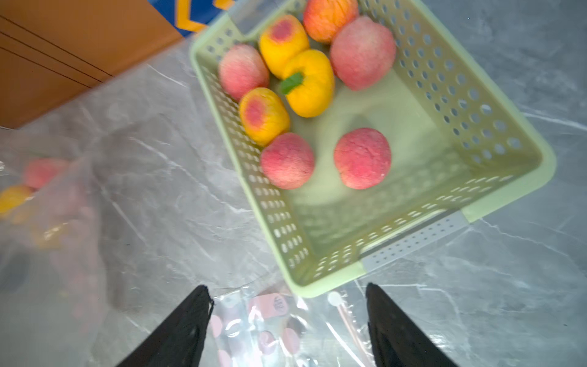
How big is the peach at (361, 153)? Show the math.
Physical size ≈ 5.6 cm
Edge pixels: (352, 131), (374, 185)
Apparent size = √((374 − 352)² + (185 − 131)²) = 58 px
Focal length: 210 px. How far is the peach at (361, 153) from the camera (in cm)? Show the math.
Depth = focal length × physical size / apparent size = 210 × 5.6 / 58 = 20.3 cm
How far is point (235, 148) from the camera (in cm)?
22.2
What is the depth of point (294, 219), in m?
0.260
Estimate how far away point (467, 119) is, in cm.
18.4
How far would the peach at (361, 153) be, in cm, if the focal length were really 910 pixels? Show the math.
Depth = focal length × physical size / apparent size = 910 × 5.6 / 58 = 87.9 cm
